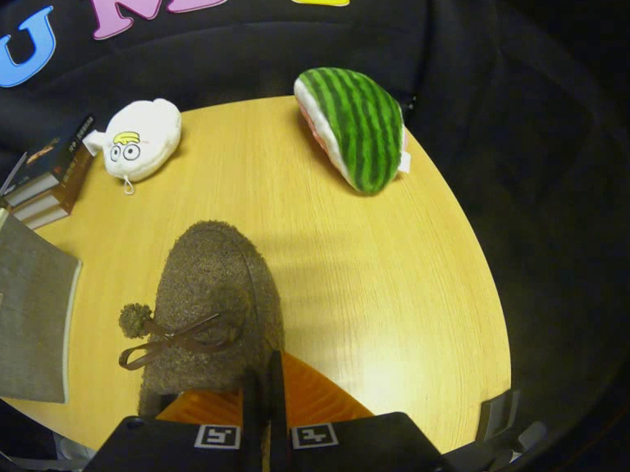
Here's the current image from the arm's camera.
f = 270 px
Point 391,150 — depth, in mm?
336
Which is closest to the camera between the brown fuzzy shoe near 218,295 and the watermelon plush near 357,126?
brown fuzzy shoe
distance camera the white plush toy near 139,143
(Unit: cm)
35.7
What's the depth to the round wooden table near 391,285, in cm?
30.6
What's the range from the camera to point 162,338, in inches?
4.5
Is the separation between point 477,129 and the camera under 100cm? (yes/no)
yes
